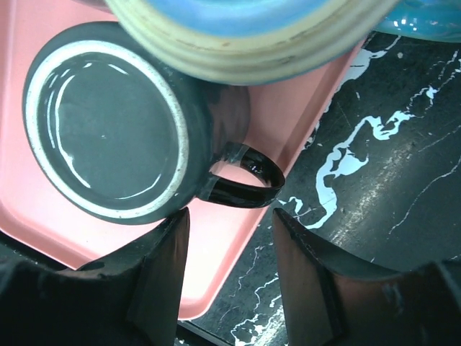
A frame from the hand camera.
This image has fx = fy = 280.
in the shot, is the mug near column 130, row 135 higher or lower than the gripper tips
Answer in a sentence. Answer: In the shot, the mug near column 130, row 135 appears higher than the gripper tips.
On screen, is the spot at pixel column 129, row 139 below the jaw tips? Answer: No.
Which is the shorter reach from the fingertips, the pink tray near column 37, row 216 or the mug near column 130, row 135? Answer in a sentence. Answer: Go with the mug.
